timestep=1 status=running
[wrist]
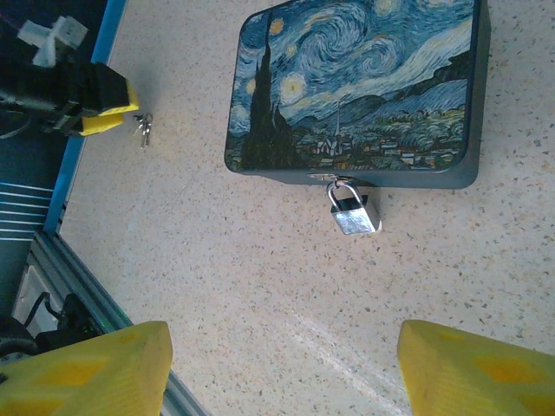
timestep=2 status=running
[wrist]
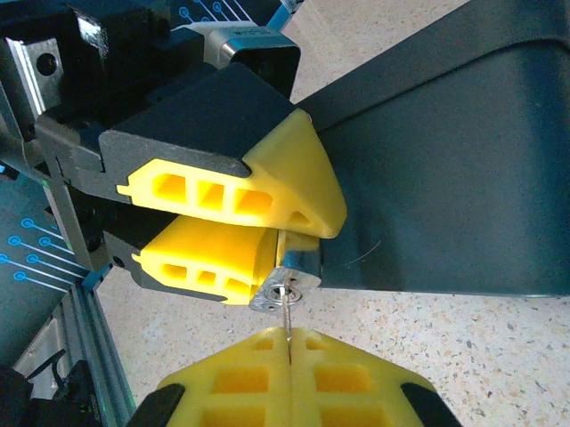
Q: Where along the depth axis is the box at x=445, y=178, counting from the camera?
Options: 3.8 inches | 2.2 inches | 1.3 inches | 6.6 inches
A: 3.8 inches
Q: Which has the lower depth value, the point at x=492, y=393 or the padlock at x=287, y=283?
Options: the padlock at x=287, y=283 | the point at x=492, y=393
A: the padlock at x=287, y=283
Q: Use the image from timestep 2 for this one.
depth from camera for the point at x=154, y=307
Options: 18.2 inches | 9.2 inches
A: 18.2 inches
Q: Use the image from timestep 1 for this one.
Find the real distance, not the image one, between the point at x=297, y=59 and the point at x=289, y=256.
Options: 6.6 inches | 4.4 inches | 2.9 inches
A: 6.6 inches
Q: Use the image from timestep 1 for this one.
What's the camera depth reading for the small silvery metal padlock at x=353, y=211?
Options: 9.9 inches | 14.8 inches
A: 9.9 inches
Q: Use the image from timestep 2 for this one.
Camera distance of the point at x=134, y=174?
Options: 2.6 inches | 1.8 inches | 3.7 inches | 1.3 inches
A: 3.7 inches
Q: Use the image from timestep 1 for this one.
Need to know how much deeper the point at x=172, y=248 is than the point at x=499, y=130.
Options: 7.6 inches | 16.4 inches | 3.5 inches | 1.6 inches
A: 7.6 inches
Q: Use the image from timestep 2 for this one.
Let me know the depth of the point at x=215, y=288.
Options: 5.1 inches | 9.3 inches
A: 5.1 inches
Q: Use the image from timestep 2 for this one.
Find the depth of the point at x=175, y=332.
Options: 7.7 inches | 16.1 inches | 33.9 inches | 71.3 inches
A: 16.1 inches
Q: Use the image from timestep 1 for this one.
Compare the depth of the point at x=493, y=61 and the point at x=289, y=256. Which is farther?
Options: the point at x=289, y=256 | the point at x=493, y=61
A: the point at x=289, y=256
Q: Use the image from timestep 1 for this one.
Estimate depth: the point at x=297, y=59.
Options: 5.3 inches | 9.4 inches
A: 9.4 inches
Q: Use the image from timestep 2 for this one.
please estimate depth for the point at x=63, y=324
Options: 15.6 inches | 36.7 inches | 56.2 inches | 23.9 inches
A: 23.9 inches
